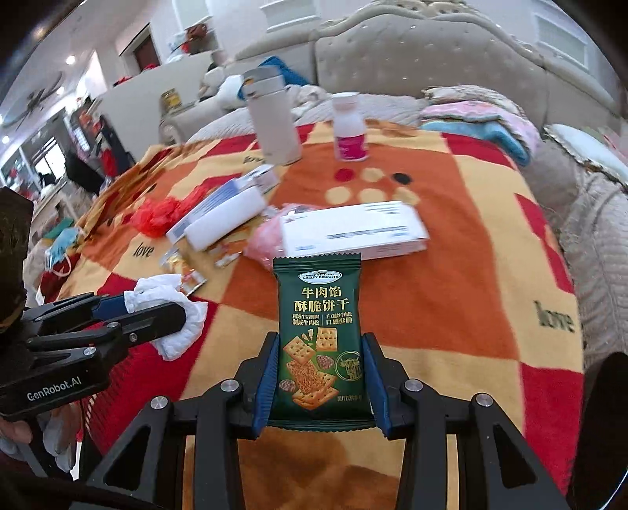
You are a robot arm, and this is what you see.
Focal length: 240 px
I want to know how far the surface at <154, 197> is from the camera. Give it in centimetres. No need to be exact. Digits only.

40

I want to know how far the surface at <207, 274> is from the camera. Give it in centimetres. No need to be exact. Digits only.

24

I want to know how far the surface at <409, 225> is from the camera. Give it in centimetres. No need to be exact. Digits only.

20

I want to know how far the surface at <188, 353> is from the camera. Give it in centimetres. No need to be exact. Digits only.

19

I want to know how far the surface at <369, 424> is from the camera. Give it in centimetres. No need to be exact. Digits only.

9

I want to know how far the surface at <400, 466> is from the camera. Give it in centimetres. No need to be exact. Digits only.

11

